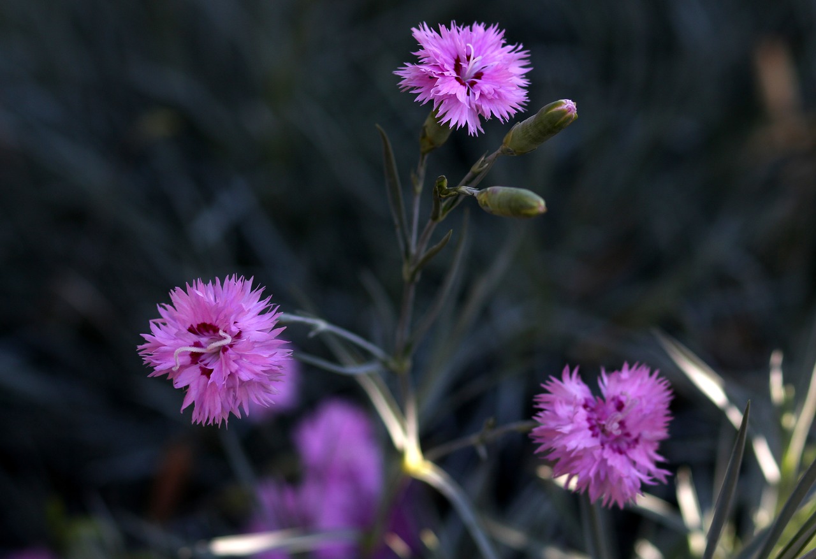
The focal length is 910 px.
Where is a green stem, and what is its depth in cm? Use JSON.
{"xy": [478, 439], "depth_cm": 24.3}
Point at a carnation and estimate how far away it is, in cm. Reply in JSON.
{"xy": [218, 347], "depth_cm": 20.2}
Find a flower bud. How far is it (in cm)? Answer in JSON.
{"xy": [539, 127], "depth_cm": 20.6}
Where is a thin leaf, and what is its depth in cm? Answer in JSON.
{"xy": [720, 399], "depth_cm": 26.0}
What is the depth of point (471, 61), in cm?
21.0
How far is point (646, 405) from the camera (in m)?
0.218
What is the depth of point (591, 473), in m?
0.210
